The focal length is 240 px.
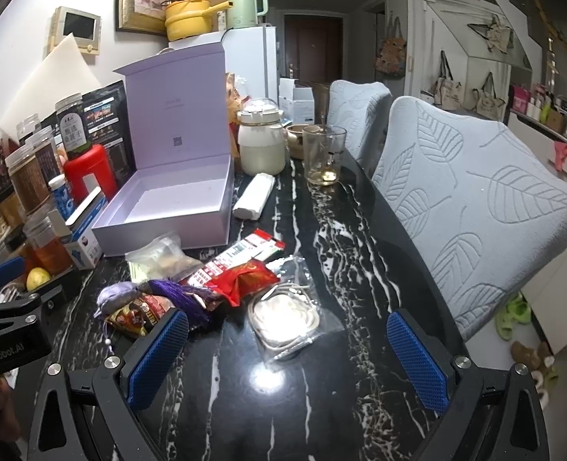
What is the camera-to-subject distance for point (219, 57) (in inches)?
14.69

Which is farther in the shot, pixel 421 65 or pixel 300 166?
pixel 421 65

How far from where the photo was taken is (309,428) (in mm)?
151

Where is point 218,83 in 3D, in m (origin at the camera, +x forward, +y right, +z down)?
(0.401, -0.129, -0.290)

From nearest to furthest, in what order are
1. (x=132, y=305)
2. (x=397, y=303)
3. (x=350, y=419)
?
1. (x=350, y=419)
2. (x=132, y=305)
3. (x=397, y=303)

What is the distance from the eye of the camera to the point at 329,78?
129.07 inches

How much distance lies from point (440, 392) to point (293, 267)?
0.790 feet

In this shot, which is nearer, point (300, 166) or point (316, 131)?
point (316, 131)

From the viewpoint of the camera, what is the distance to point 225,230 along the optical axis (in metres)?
0.338

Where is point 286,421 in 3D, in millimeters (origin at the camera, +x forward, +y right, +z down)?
(157, 2, 161)

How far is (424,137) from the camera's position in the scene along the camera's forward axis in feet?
1.271

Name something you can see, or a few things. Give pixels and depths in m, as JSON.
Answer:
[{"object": "bagged white flower", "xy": [282, 318], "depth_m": 0.225}]

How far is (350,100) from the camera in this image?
2.507 ft

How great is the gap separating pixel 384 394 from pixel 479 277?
0.201m

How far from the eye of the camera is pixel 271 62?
91.8 centimetres

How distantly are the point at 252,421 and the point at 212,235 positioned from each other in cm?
24.1

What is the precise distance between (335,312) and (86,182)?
0.455 meters

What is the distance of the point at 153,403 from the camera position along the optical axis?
0.161m
